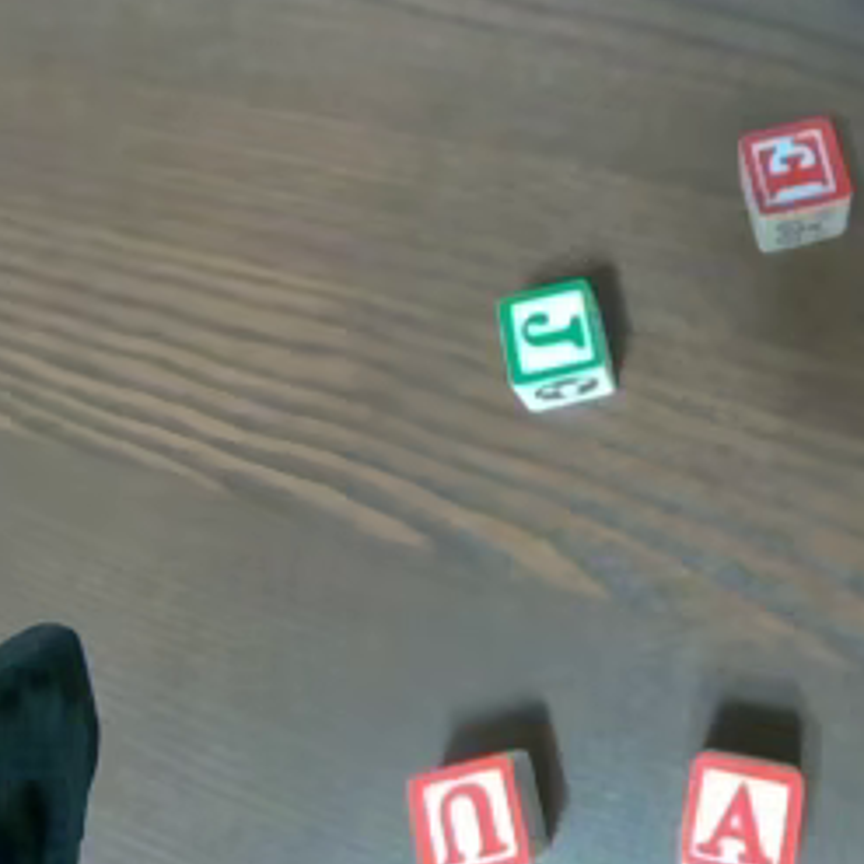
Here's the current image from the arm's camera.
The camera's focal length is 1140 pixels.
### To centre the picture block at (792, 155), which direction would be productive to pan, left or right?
Right.

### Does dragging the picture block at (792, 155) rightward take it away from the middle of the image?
Yes.

